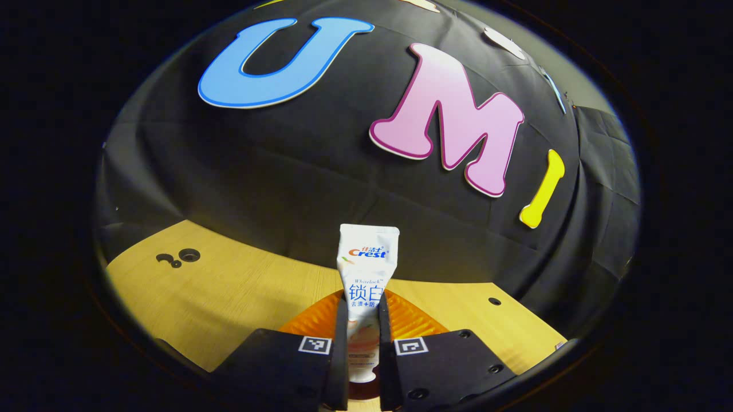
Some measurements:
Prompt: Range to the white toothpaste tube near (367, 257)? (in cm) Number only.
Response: 13

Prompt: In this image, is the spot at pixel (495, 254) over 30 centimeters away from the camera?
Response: Yes.

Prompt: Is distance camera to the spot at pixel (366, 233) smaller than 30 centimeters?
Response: Yes.

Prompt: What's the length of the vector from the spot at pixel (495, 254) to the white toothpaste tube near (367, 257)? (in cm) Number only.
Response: 52

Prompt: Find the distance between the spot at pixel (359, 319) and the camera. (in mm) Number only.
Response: 103

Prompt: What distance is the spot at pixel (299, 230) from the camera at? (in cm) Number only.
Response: 34

